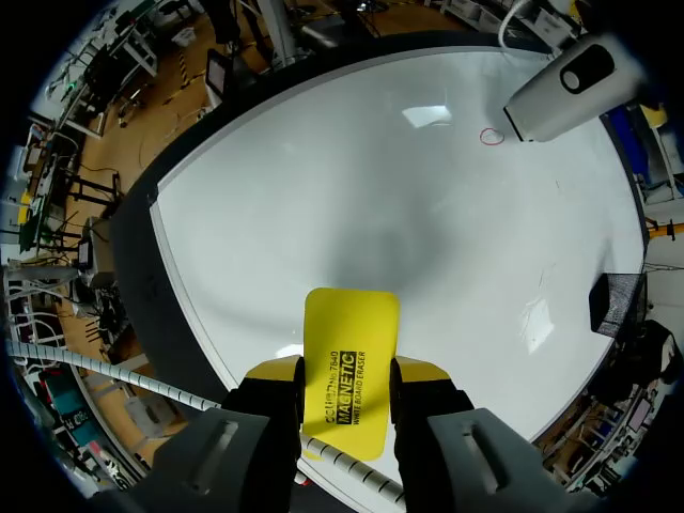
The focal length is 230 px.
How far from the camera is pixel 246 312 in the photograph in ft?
0.606

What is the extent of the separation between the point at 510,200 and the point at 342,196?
0.558 feet

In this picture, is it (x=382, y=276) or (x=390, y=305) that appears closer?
(x=390, y=305)

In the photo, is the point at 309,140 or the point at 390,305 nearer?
the point at 390,305

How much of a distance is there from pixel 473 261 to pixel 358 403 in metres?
0.154

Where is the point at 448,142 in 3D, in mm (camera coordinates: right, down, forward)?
(98, -116, 182)

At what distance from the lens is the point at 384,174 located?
183mm

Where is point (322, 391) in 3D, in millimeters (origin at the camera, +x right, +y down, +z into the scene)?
(-13, 66, 101)

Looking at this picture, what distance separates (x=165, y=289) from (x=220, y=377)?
114 mm

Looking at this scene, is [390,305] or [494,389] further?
[494,389]

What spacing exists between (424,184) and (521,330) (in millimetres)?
182

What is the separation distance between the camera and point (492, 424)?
4.4cm

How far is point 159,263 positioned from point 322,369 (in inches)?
8.75

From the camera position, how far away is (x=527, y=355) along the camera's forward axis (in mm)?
177

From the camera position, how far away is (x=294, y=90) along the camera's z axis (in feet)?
0.616

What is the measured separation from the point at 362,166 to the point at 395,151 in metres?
0.035

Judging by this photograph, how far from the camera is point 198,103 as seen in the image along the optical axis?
914mm

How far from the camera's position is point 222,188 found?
0.187m

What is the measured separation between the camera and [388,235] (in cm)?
18.2

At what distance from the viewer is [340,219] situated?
184mm

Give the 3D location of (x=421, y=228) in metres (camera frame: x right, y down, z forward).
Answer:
(0.062, -0.028, 0.182)
